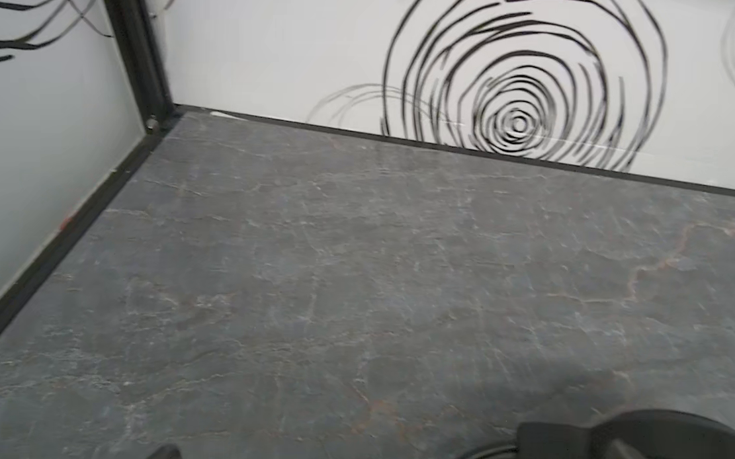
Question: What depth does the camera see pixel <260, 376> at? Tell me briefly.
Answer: 12 inches.

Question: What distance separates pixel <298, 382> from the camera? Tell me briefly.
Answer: It's 12 inches away.

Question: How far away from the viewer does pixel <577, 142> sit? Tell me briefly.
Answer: The depth is 20 inches.

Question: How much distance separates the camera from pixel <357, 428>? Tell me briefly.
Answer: Roughly 11 inches from the viewpoint.

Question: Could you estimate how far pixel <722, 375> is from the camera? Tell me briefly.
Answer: It's 13 inches away.

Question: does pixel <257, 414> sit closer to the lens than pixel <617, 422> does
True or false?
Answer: false

